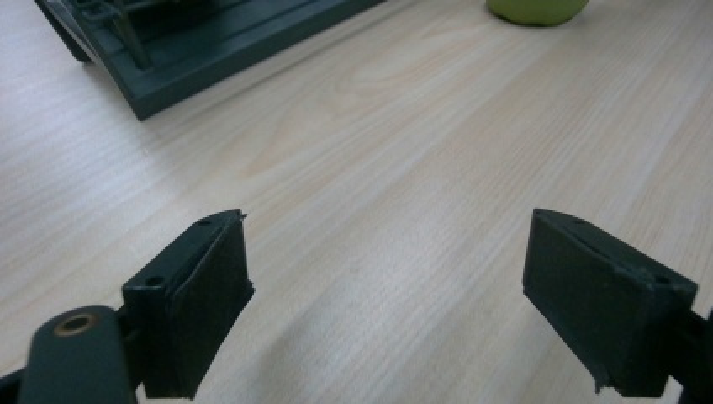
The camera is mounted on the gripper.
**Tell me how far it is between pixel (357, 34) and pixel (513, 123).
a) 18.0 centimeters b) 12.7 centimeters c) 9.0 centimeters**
b

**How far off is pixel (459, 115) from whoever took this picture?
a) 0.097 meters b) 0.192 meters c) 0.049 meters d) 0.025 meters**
b

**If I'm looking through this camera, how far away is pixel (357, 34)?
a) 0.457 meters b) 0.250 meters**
b

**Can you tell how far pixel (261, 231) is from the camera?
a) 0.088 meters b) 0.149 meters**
b

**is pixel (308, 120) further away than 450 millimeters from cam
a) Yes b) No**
b

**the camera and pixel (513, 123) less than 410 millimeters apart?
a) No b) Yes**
b

